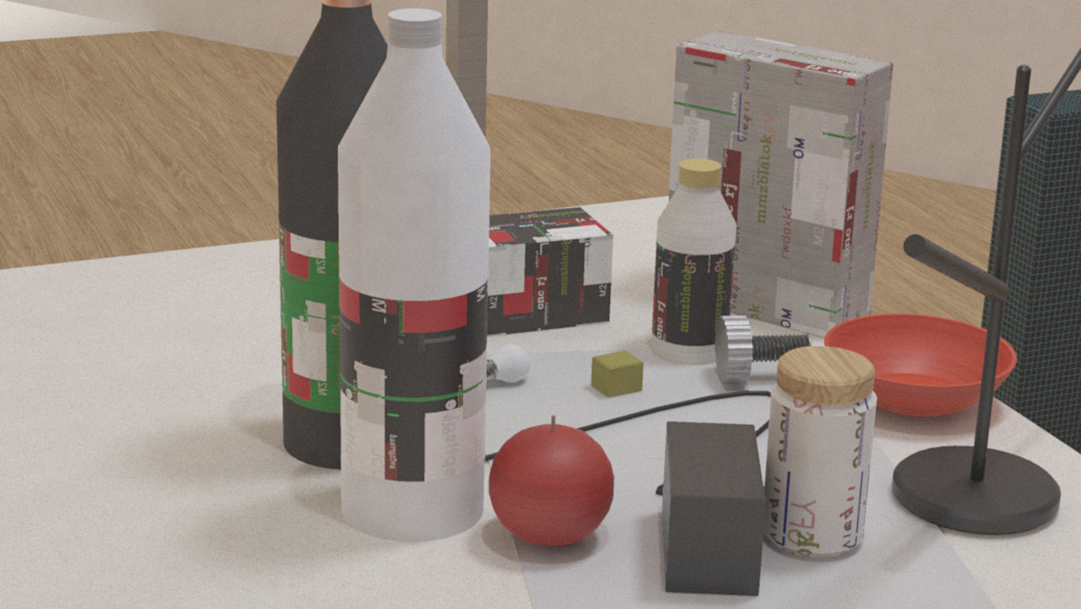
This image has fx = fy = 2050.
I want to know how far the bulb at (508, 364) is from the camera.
Maybe 1.44 metres.
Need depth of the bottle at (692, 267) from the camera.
1.47 metres or so.
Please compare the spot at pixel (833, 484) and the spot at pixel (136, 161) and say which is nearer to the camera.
The spot at pixel (833, 484) is nearer the lens.
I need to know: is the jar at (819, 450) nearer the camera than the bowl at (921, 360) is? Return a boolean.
True
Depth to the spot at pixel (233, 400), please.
About 1.42 metres.
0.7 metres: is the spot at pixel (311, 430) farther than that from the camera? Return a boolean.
True
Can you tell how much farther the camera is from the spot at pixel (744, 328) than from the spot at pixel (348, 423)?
Around 0.22 metres, I think.
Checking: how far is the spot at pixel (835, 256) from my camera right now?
The camera is 1.53 metres from the spot at pixel (835, 256).
